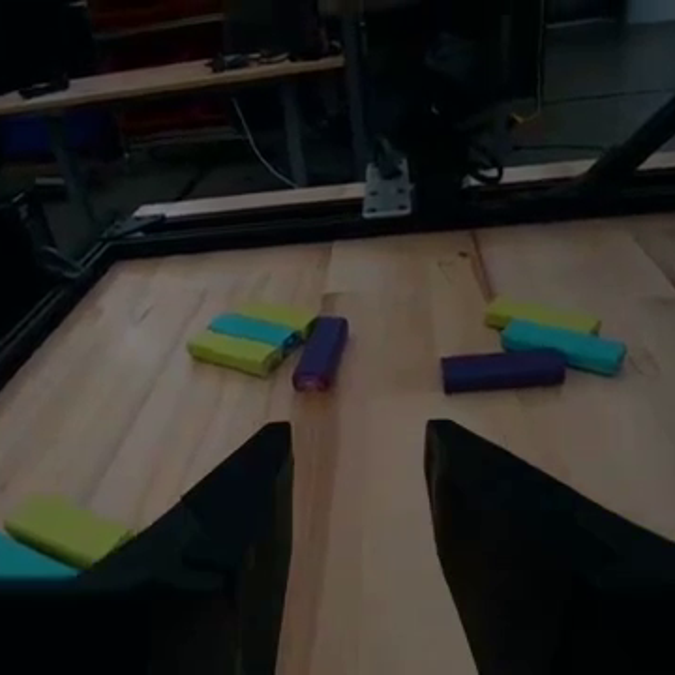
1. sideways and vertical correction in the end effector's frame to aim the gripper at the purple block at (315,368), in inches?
You'd move 0.2 in left and 4.1 in down.
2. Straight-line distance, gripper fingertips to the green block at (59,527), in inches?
10.6 in, roughly.
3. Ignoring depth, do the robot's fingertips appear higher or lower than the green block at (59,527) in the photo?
The robot's fingertips are higher in the photo.
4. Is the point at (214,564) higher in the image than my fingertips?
No.
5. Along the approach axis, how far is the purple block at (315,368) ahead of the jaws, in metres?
That'd be 0.291 m.
